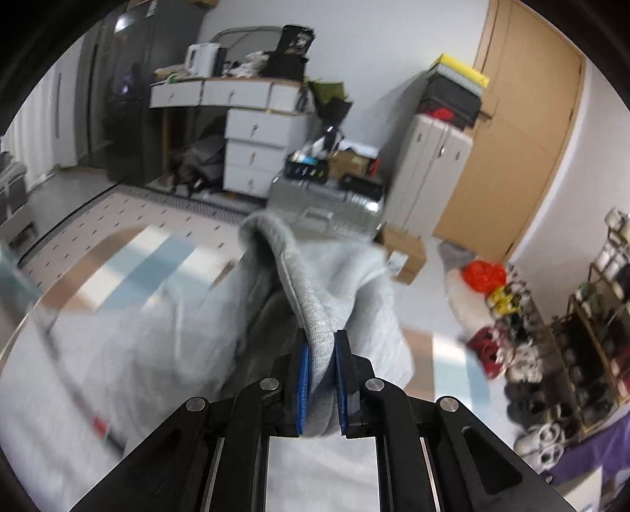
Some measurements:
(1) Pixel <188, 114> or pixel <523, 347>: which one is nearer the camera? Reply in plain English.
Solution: Pixel <523, 347>, I think.
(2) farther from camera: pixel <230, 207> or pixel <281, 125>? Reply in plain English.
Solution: Pixel <230, 207> is the farther one.
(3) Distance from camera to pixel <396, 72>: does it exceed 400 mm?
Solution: Yes.
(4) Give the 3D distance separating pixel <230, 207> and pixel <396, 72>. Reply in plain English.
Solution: I get 1192 mm.
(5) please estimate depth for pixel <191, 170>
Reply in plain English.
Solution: Roughly 1170 mm from the viewpoint.
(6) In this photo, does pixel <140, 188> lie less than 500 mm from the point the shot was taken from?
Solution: No.
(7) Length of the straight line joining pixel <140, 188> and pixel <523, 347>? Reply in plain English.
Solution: My estimate is 2253 mm.
